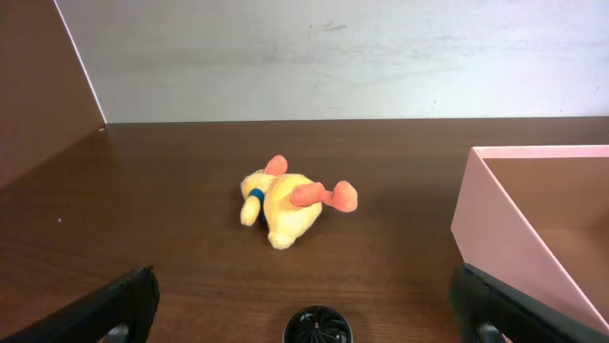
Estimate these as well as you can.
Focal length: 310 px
How far forward along the approach axis does the plush duck sit relative to the gripper's fingertips? Report lengths in inches. Tell me briefly.
8.0 inches along the approach axis.
